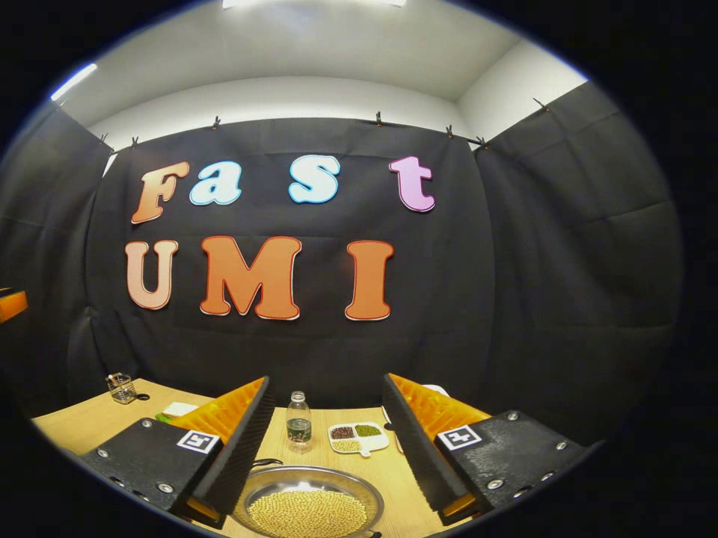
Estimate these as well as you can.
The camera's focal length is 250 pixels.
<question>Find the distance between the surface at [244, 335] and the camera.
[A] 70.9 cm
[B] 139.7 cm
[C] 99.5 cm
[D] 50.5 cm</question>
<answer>A</answer>
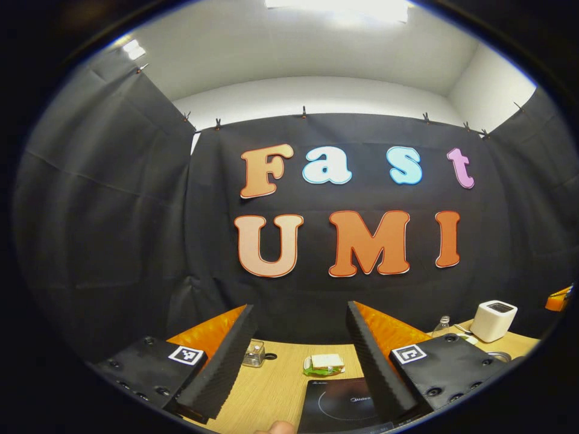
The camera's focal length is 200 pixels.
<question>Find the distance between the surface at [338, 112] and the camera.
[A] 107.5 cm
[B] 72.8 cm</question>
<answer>A</answer>
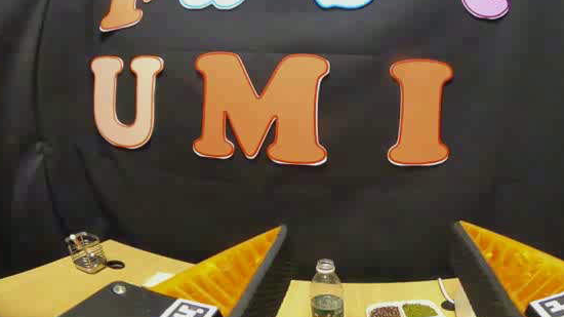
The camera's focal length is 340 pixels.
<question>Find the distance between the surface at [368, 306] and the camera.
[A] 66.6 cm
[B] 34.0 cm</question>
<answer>A</answer>
